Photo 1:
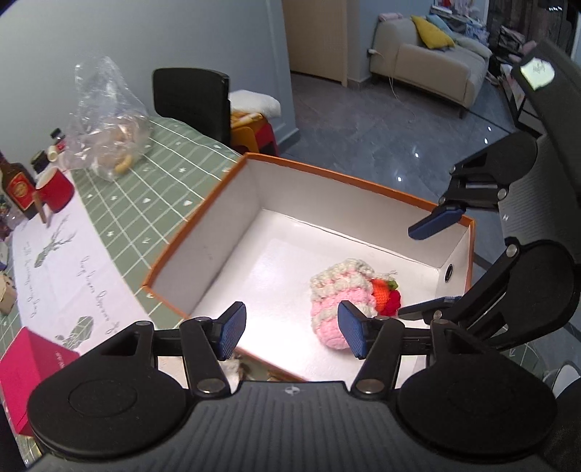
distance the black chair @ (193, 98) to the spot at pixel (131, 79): 39.8 centimeters
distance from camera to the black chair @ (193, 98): 58.6 centimeters
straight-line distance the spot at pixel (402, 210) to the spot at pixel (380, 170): 133.1 centimeters
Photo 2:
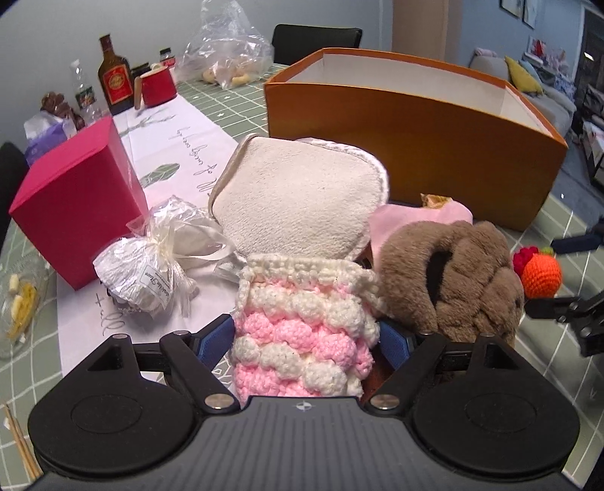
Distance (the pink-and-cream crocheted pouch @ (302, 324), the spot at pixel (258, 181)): 13.9 centimeters
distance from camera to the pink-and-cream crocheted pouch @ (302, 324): 13.0 centimeters
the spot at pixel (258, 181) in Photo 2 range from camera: 22.7 centimeters
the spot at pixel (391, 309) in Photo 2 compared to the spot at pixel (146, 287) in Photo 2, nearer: the spot at pixel (391, 309) in Photo 2
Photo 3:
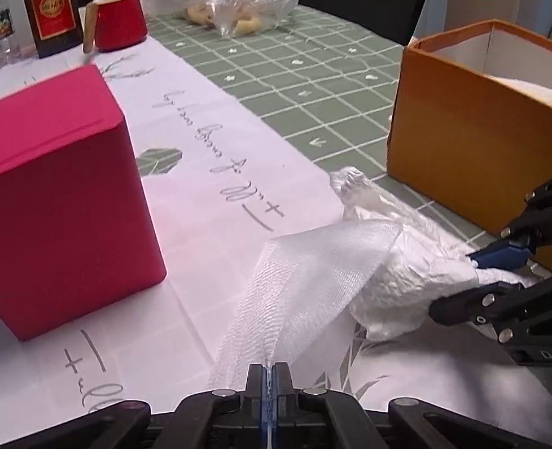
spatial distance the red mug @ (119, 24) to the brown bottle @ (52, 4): 16.6 centimeters
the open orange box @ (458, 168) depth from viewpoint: 29.1 centimeters
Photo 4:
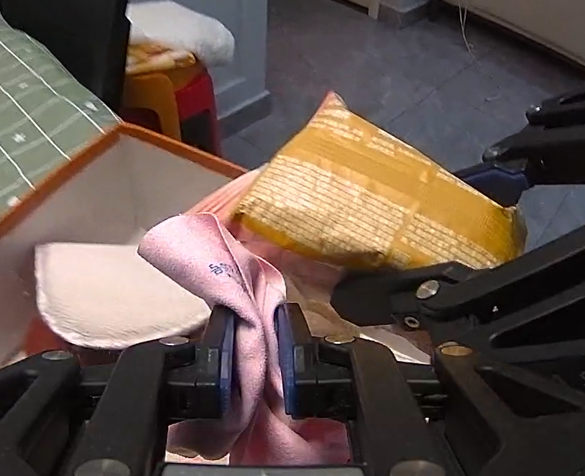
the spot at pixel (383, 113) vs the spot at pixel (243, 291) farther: the spot at pixel (383, 113)
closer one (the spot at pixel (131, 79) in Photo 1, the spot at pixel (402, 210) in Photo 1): the spot at pixel (402, 210) in Photo 1
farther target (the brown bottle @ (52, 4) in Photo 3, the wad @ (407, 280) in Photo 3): the brown bottle
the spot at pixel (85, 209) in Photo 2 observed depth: 19.0 centimeters
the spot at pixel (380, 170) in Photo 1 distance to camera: 150.7 centimeters
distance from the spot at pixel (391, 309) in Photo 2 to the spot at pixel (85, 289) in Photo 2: 28.6 centimeters
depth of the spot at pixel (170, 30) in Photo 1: 69.7 centimeters
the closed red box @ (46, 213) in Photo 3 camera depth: 19.5 centimeters
